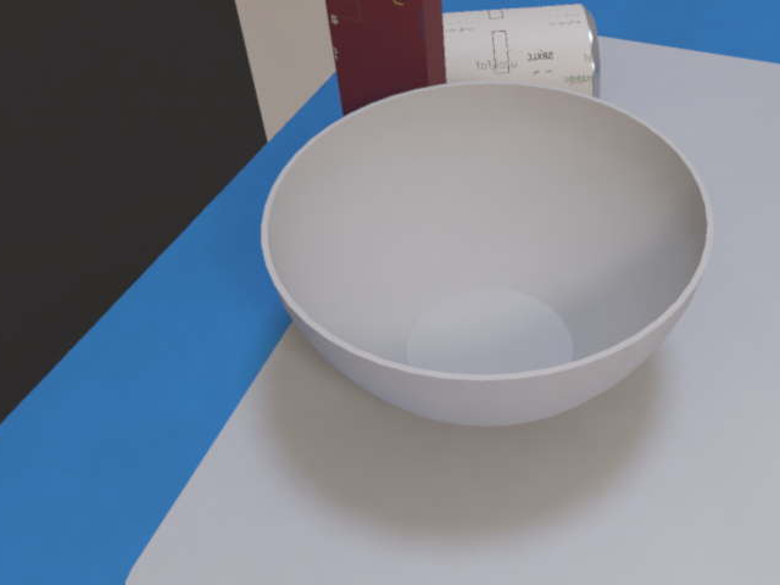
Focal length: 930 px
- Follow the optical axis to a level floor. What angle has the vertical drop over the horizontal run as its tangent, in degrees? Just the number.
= 45
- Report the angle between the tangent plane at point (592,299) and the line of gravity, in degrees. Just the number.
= 40
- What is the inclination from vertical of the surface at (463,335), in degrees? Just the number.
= 90
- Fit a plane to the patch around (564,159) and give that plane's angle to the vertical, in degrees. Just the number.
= 24
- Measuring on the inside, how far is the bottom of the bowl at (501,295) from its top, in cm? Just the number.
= 8.2
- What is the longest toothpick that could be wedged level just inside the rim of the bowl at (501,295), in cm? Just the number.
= 16.5
